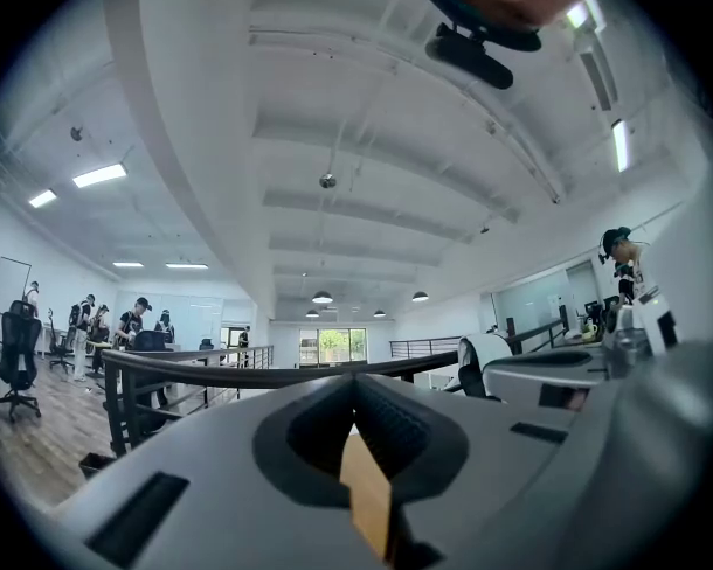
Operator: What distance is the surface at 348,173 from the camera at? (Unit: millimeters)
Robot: 2548mm
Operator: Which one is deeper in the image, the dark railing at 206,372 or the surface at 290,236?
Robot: the surface at 290,236
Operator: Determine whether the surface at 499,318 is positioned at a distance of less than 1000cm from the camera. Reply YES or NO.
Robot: YES
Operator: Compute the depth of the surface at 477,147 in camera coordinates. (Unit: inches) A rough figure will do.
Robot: 78in
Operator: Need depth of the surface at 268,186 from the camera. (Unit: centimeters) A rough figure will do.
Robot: 265cm
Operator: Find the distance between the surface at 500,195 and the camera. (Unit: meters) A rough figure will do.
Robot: 2.87m
